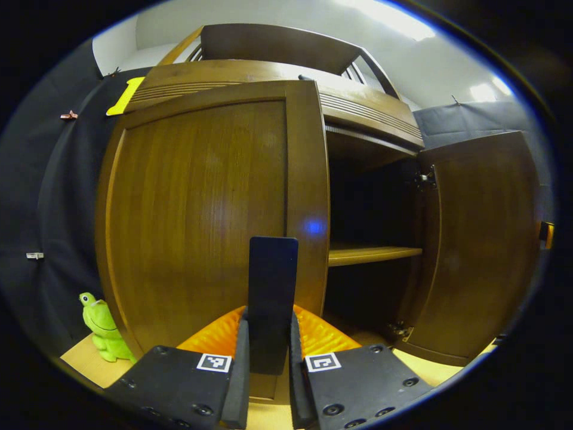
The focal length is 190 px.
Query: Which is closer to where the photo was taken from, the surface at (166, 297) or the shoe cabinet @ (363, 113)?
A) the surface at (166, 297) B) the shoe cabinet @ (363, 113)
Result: A)
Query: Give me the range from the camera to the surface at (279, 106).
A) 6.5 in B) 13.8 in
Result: A)
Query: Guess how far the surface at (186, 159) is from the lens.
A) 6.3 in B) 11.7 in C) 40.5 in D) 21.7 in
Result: A)
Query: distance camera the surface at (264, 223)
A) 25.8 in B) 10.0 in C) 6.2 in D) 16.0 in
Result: C)
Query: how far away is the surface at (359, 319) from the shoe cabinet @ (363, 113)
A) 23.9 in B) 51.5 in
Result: A)
